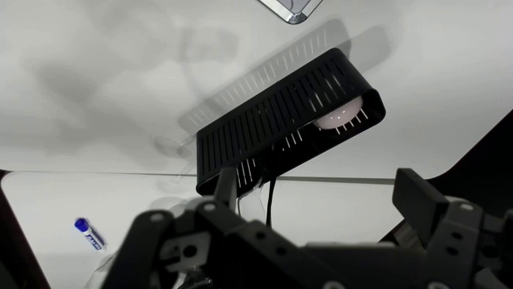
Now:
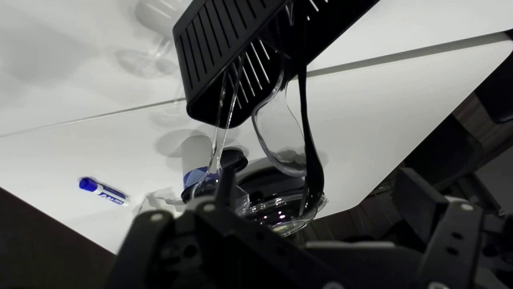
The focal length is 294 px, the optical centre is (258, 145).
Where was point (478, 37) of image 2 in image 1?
hidden
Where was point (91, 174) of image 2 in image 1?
[87, 216]
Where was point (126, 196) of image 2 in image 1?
[104, 244]
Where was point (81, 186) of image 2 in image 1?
[76, 224]
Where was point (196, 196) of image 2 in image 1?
hidden
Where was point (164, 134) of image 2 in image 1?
[160, 197]
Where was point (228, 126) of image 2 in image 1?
hidden
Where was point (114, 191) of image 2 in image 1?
[98, 236]
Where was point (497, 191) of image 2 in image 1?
out of view
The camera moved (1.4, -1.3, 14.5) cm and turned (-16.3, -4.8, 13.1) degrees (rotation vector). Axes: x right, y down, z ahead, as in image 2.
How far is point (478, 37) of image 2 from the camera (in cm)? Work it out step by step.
Match in image 1: hidden, so can't triangulate
Depth ≈ 52.3 cm
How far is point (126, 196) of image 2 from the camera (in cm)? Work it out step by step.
Match in image 1: (104, 244)
Lens distortion: small
Corrected for the turn = (104, 244) rotated by (16.3, 4.8, -13.1) degrees = (157, 182)
Disparity in x = 157 - 126 = 31 px
Pixels from centre = 157 - 258 = -101 px
Depth = (focal length × move right - pixels from centre × move ahead) / disparity = (294 × 1.4 - (-101) × 14.5) / 31 = (411.6 - (-1464.5)) / 31 = 1876.1 / 31 = 60.5 cm
